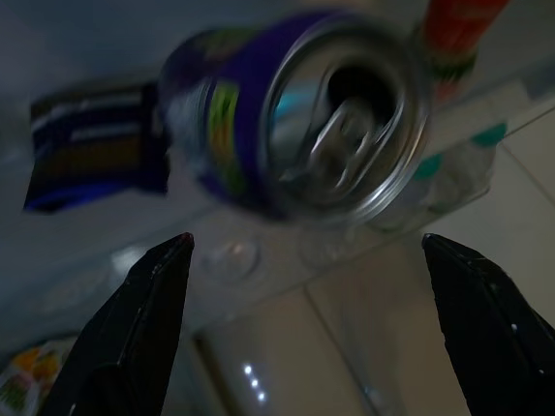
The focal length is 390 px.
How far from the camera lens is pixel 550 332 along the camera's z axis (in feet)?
0.232

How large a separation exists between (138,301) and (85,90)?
192 mm

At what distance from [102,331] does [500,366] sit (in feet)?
0.246

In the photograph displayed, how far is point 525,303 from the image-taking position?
7.6cm

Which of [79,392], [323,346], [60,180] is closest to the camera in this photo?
[79,392]

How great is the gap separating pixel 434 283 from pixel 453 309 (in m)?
0.012

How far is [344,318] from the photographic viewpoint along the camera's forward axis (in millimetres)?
749

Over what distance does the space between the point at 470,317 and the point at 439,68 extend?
0.477 ft

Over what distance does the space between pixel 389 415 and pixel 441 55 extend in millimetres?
697

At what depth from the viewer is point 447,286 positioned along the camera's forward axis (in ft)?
0.313

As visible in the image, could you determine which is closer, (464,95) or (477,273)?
(477,273)

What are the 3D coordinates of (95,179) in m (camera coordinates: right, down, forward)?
(-0.094, -0.015, 0.199)

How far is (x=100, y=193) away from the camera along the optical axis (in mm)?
201

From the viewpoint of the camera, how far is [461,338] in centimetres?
8.8

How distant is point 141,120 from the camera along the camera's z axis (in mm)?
212

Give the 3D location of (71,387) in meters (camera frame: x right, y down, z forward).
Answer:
(-0.033, 0.028, 0.061)

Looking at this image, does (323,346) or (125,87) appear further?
(323,346)

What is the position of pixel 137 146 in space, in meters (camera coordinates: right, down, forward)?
(-0.075, -0.033, 0.206)

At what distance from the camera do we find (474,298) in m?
0.082

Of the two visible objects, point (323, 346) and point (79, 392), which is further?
point (323, 346)

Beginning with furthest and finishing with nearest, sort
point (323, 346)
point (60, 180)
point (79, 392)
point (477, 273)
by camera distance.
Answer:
point (323, 346), point (60, 180), point (477, 273), point (79, 392)

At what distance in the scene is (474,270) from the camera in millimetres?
85
